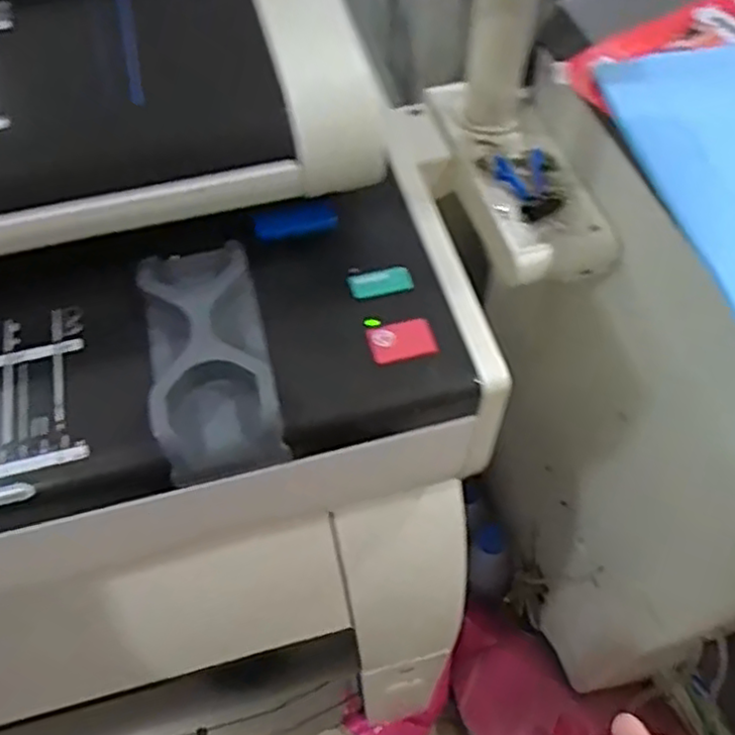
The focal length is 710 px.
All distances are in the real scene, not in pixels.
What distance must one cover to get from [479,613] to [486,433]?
988mm

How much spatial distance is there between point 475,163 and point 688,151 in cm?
23.7

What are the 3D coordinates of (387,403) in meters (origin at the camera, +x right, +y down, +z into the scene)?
(0.010, 0.019, 0.368)

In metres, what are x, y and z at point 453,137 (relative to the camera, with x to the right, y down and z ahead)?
(0.095, -0.252, 0.775)

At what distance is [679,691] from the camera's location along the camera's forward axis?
1204 mm

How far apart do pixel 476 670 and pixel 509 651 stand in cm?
7.1

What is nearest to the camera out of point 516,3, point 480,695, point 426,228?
point 426,228

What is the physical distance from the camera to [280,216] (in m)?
0.396

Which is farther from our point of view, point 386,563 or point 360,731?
point 360,731

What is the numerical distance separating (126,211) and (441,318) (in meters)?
0.174

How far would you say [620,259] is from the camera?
69.9cm

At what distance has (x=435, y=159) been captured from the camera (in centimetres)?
81.2

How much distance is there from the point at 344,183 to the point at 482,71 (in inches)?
16.60

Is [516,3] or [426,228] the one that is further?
[516,3]

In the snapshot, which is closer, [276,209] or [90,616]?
[276,209]

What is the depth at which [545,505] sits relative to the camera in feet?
3.549

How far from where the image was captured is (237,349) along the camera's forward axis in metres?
0.368

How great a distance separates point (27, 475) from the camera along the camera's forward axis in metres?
0.349

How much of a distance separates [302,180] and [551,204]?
41.1cm

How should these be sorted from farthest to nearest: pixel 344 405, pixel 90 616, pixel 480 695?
pixel 480 695, pixel 90 616, pixel 344 405

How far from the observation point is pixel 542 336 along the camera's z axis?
95.6 cm

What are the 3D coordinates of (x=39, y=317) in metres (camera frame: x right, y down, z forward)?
(-0.188, -0.029, 0.406)

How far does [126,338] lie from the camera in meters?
0.394
